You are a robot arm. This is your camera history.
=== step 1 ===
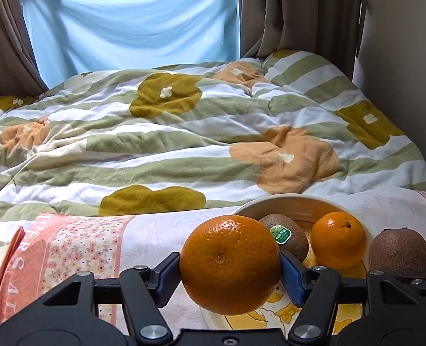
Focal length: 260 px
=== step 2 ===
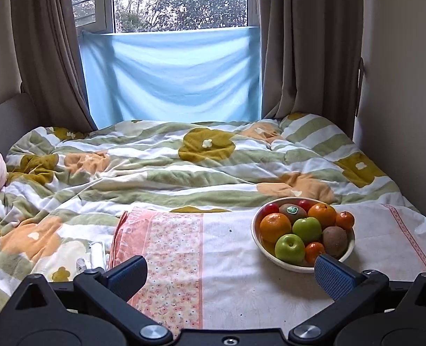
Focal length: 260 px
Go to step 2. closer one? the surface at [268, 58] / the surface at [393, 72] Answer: the surface at [393, 72]
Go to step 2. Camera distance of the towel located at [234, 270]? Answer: about 16.8 inches
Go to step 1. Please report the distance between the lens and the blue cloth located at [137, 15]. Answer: about 45.1 inches
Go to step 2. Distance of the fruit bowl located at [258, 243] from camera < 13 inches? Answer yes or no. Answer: no
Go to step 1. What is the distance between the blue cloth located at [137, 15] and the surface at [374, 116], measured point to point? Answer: about 47.1 inches
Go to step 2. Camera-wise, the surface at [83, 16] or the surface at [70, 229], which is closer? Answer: the surface at [70, 229]
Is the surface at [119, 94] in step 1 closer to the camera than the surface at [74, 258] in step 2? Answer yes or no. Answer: no
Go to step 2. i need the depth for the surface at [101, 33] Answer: about 55.7 inches
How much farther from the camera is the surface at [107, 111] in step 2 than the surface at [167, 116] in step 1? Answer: 34.3 inches
